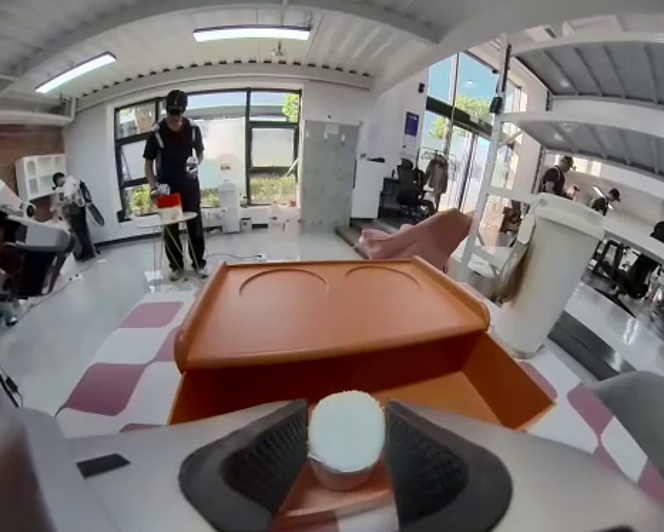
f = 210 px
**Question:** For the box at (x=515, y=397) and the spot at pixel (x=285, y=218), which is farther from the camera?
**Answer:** The spot at pixel (x=285, y=218).

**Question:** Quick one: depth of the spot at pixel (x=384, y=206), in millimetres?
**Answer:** 4191 millimetres.

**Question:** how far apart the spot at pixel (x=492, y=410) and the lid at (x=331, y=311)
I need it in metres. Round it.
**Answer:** 0.17 metres.

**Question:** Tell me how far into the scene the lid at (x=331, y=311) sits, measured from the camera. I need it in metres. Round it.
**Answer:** 0.17 metres.

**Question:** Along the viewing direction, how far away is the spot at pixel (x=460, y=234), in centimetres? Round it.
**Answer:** 121 centimetres.

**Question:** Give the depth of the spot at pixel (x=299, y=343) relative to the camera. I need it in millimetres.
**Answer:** 131 millimetres.

